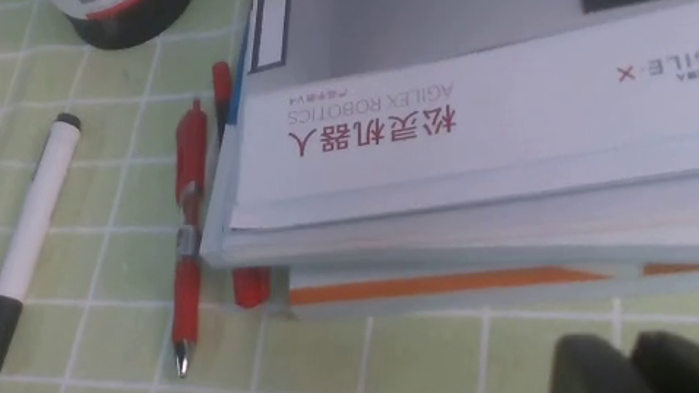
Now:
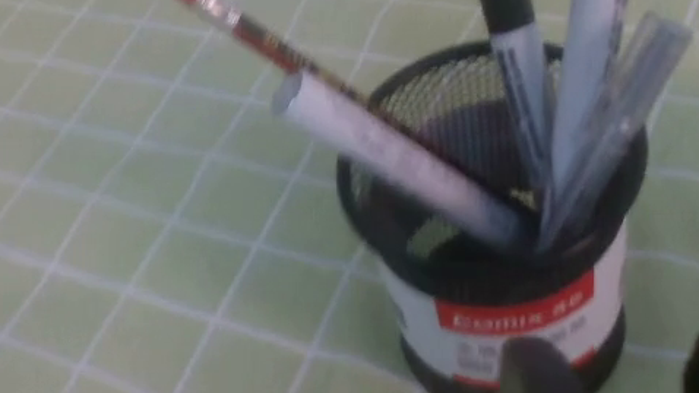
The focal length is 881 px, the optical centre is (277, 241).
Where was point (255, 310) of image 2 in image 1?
out of view
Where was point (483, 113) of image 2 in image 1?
out of view
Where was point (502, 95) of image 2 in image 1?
out of view
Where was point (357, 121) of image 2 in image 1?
out of view
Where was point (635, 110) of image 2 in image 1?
out of view
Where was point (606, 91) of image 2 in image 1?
out of view
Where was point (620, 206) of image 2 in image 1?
out of view
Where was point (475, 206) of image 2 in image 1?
out of view
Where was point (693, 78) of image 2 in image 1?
out of view
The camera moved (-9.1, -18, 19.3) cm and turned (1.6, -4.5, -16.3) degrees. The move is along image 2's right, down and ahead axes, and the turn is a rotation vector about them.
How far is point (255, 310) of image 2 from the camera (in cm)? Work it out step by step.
Same point in image 1: out of view, so can't triangulate
Depth ≈ 38.2 cm
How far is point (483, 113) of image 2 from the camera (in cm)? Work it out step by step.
Same point in image 1: out of view, so can't triangulate
Depth ≈ 29.4 cm
